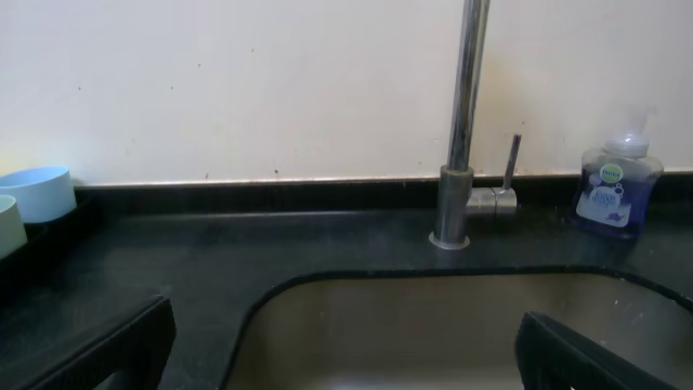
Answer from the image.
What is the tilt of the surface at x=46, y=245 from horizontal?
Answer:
86 deg
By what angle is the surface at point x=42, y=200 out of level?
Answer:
86 deg
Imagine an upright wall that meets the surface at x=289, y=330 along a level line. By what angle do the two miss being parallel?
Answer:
17 deg
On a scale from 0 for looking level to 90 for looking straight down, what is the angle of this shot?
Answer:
26 deg
